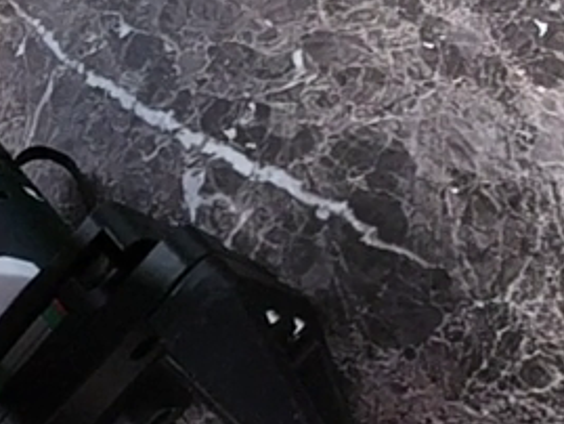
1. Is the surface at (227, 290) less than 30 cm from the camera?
Yep
